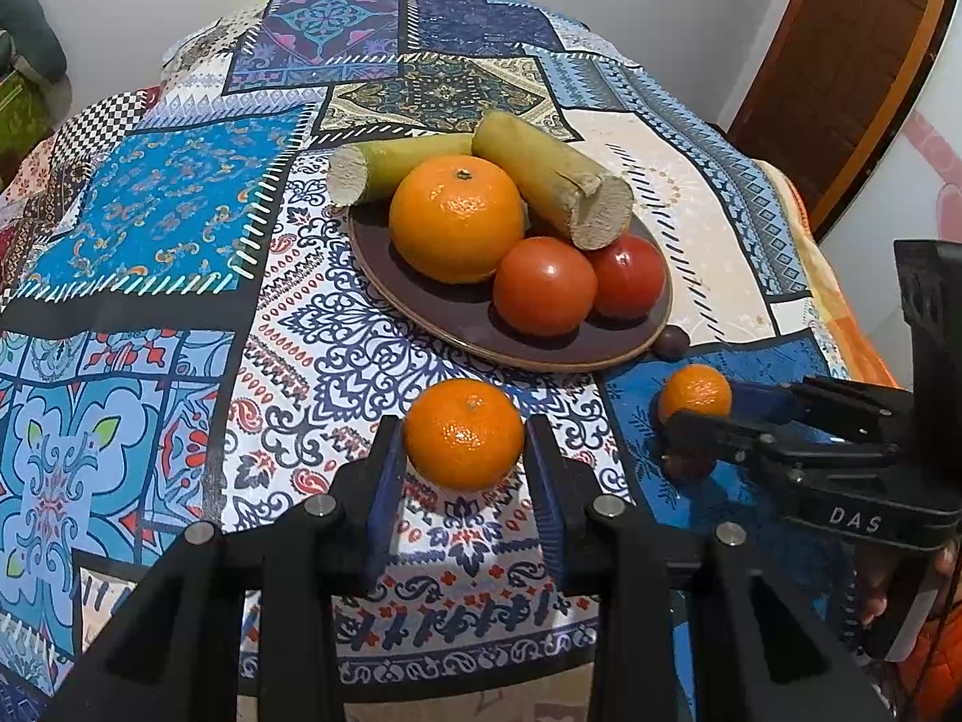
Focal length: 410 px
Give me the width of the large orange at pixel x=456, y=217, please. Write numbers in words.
Six centimetres.

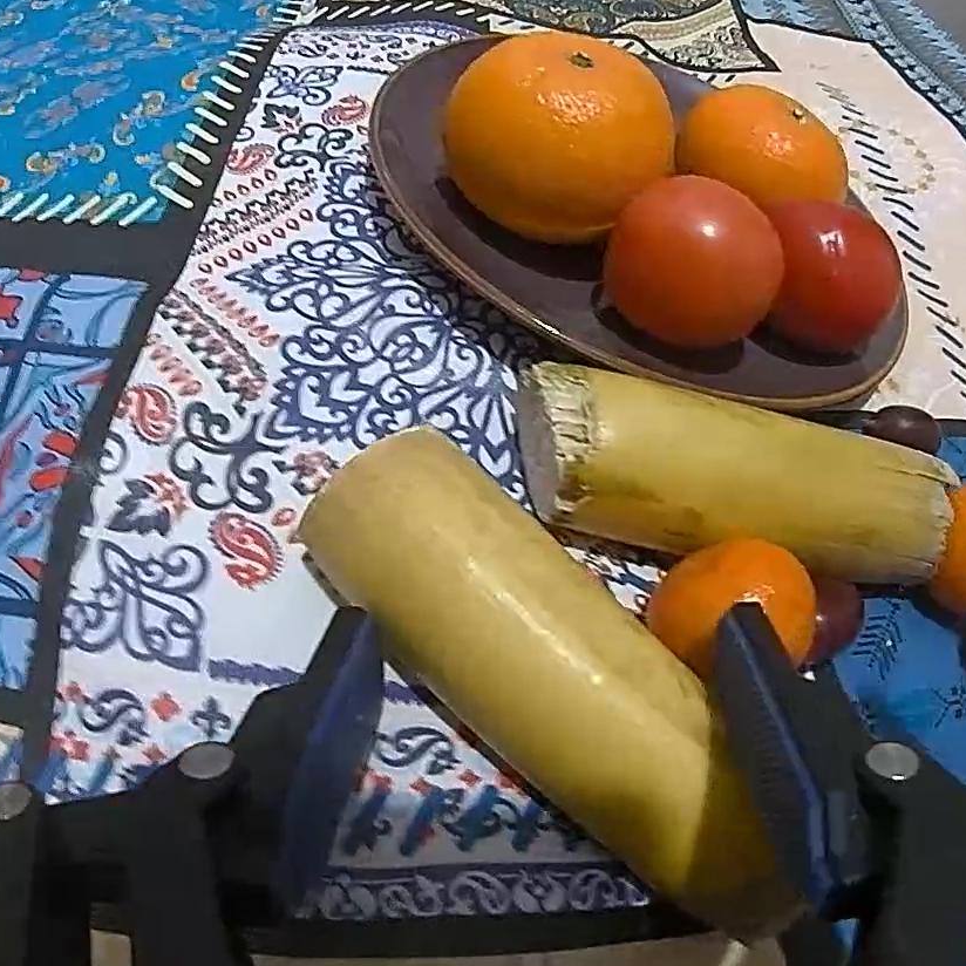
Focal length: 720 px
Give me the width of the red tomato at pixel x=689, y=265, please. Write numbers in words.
Four centimetres.

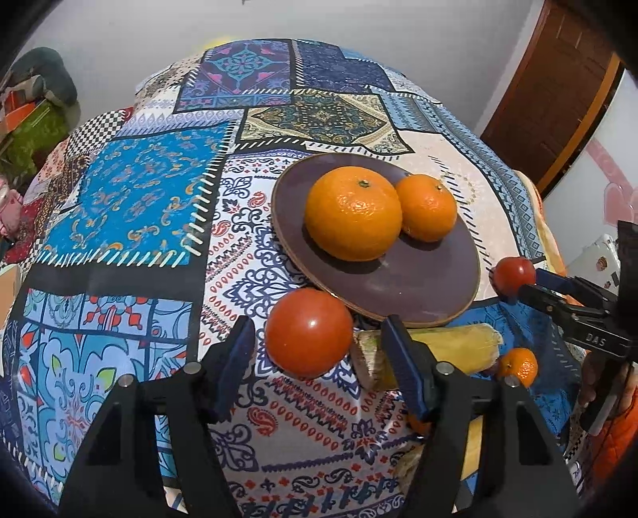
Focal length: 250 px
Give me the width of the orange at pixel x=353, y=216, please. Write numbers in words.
Six centimetres.

